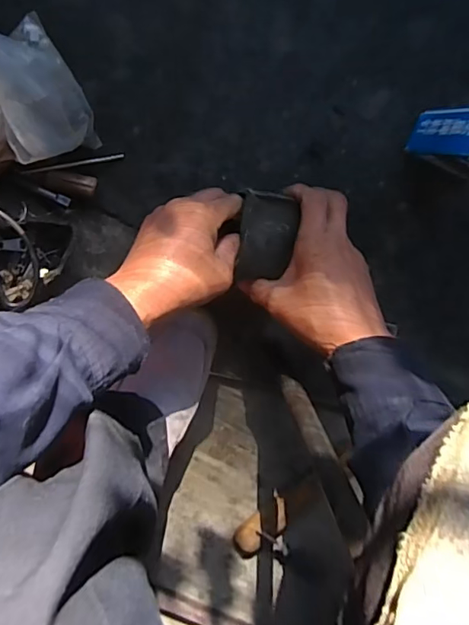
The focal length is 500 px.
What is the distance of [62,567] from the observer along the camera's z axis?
0.189m

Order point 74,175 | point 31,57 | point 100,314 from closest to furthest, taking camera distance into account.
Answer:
point 100,314 → point 31,57 → point 74,175

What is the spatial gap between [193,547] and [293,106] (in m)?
0.495

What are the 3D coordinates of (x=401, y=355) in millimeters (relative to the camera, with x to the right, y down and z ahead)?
(120, 25, 410)

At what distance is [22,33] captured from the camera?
403 mm

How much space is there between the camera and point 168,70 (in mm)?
451

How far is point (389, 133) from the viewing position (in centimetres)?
51.0

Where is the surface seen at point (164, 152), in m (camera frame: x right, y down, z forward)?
(-0.069, -0.160, 0.479)

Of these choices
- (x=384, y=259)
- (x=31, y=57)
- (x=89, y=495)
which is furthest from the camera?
(x=384, y=259)

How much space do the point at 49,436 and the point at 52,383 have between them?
0.108 feet

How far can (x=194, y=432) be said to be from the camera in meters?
0.599

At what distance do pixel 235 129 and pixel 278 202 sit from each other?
9.8 cm

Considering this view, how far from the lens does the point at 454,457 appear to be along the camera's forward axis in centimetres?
18.8

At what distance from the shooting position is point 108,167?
0.472 metres

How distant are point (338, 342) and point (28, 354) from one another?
0.237 metres

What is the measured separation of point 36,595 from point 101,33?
43.9 cm

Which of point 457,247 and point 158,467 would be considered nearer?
point 158,467

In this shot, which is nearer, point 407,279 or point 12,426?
point 12,426

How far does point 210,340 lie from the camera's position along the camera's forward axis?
51.9 centimetres

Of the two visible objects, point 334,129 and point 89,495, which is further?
point 334,129

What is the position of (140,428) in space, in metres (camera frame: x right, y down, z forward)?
(-0.088, 0.098, 0.484)

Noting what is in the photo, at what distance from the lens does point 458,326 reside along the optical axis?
587 mm

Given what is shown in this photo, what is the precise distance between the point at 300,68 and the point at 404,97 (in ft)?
0.369
